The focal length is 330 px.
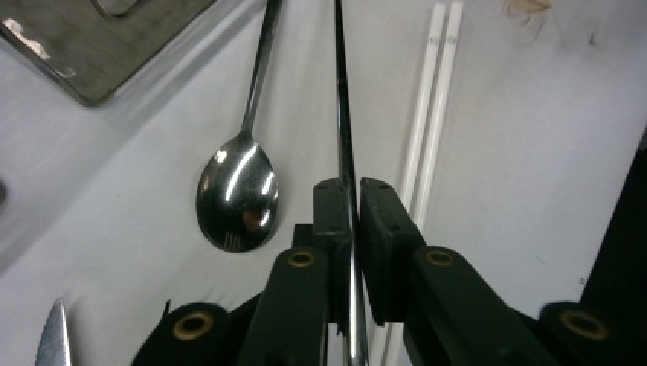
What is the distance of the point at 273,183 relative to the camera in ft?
0.503

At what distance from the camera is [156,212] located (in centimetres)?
15.4

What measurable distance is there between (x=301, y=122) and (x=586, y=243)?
0.502 feet

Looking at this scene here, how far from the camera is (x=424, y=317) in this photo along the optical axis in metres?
0.064

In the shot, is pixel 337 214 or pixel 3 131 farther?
pixel 3 131

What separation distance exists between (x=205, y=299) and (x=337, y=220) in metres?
0.091

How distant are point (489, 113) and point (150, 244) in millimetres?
185

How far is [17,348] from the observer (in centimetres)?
13.3

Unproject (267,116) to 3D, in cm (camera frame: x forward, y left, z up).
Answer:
(17.4, 2.9, 3.5)

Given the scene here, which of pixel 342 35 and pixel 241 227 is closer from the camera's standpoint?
pixel 241 227

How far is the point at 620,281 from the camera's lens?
0.155 meters

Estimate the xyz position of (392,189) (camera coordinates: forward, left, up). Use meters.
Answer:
(0.098, -0.020, -0.002)

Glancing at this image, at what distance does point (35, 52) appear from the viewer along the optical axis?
130 mm

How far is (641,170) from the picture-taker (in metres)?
0.176

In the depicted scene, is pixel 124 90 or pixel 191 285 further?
pixel 124 90

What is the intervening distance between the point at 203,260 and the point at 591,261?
0.182 meters

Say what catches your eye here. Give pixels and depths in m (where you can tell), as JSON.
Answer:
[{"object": "thin metal rod", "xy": [341, 92]}, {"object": "steel spoon", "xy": [238, 189], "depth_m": 0.149}]

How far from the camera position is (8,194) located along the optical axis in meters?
0.153
